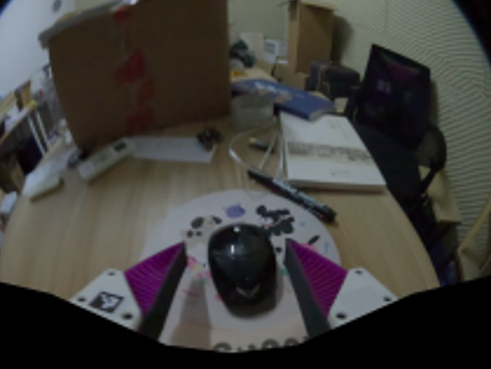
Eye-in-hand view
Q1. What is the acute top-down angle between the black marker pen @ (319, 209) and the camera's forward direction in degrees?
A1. Around 50 degrees.

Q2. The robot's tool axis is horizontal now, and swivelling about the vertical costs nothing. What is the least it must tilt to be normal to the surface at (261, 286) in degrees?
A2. Around 29 degrees.

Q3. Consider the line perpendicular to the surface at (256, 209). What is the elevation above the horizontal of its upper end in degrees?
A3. Around 88 degrees.

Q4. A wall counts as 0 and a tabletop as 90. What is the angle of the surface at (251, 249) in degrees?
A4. Around 77 degrees.

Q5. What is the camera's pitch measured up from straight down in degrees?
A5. Around 45 degrees.

